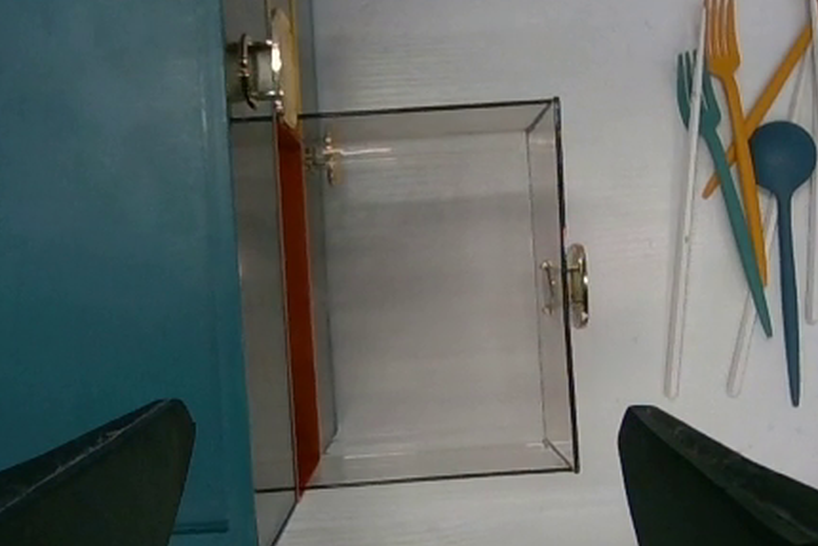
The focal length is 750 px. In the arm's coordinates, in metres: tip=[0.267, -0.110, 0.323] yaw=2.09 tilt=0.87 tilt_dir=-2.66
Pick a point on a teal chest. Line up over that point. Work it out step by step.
Teal chest: pixel (21, 151)
Where the gripper would land: (399, 354)
Gap right in the picture ≈ -0.115 m
Gap up in the picture ≈ 0.070 m
Picture right, in the arm's axes = (cos(yaw), sin(yaw)) = (cos(2.09), sin(2.09)) = (-0.496, 0.868)
Picture up, in the arm's axes = (-sin(yaw), cos(yaw)) = (-0.868, -0.496)
Move = gap right × picture right + gap up × picture up = -0.115 × (-0.496, 0.868) + 0.070 × (-0.868, -0.496) = (-0.004, -0.135) m
Target = tip + move = (0.267, -0.110) + (-0.004, -0.135) = (0.263, -0.245) m
Length of the move = √((-0.004)² + (-0.135)²) = 0.135 m
Lined up before moving (within 0.02 m)? 0.135 ≥ 0.02, so no
